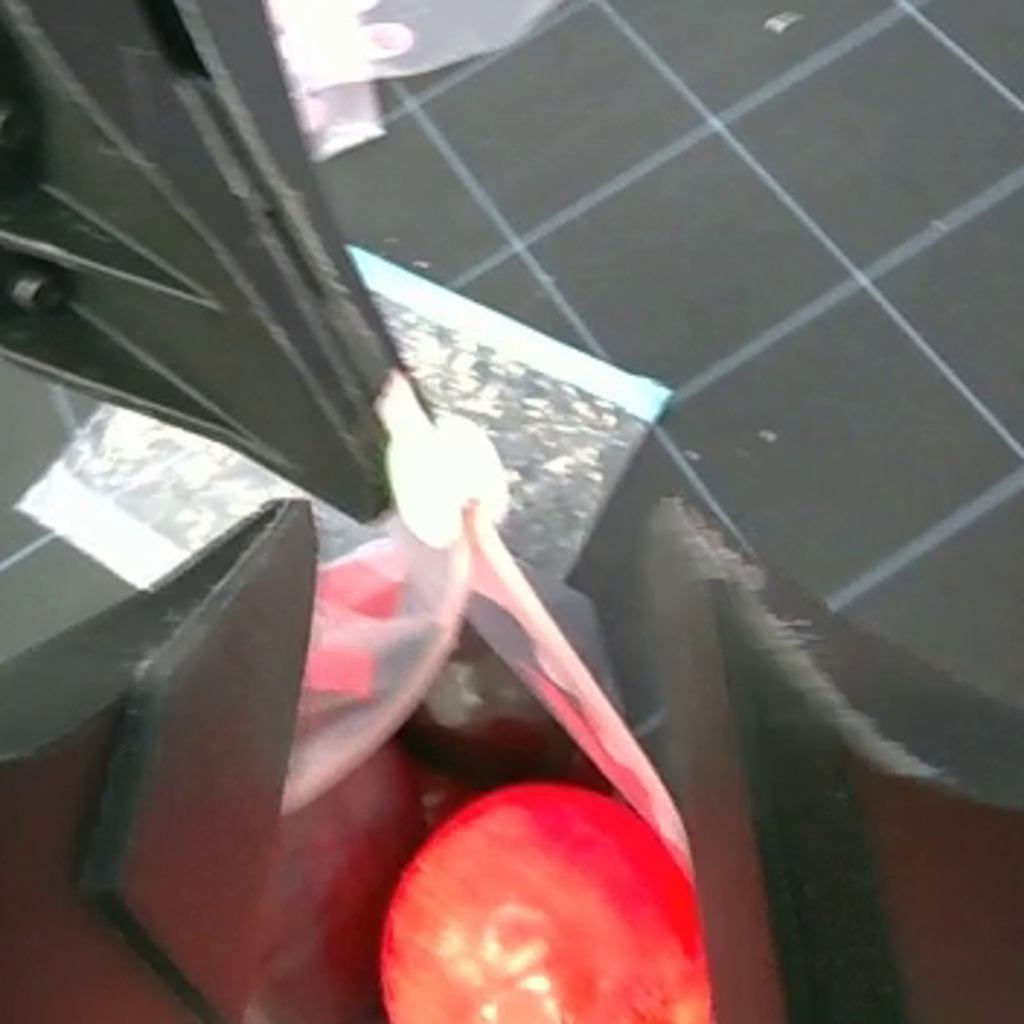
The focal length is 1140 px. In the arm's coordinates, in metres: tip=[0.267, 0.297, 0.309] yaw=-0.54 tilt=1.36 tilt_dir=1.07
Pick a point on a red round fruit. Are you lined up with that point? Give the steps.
Red round fruit: at (545, 941)
Going straight down, the gripper lands at: (489, 546)
Error right in the image ≈ -0.013 m (measured parallel to the ground, though from here the point appears right of the landing spot)
Error up in the image ≈ -0.044 m
Image right, in the arm's axes = (cos(yaw), sin(yaw)) = (cos(-0.54), sin(-0.54)) = (0.858, -0.514)
Image up, in the arm's axes = (-sin(yaw), cos(yaw)) = (0.514, 0.858)
Move = error right * image right + error up * image up = -0.013 * (0.858, -0.514) + (-0.044) * (0.514, 0.858) = (-0.034, -0.031) m
New position = tip + move = (0.267, 0.297) + (-0.034, -0.031) = (0.233, 0.266) m
Distance to move = sqrt((-0.034)^2 + (-0.031)^2) = 0.046 m
Lined up (within 0.02 m)? 0.046 >= 0.02, so no
